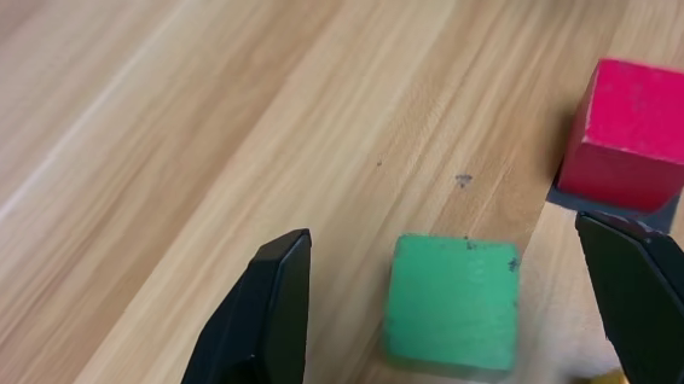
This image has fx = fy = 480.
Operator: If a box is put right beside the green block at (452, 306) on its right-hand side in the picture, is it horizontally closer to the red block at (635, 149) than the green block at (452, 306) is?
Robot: yes
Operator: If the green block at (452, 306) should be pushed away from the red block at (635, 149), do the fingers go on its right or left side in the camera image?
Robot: right
